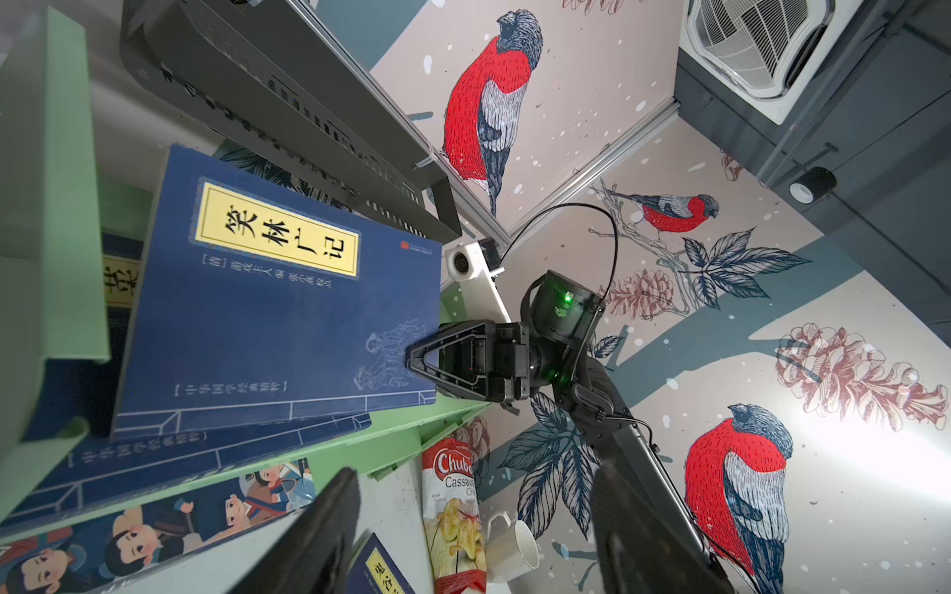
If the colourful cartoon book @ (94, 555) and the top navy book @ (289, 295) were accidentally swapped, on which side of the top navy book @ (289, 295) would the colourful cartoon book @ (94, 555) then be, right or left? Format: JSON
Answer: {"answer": "right"}
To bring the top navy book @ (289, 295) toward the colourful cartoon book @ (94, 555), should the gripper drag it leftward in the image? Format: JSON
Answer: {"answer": "yes"}
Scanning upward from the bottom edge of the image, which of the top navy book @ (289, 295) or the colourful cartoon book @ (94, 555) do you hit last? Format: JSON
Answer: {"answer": "the top navy book"}
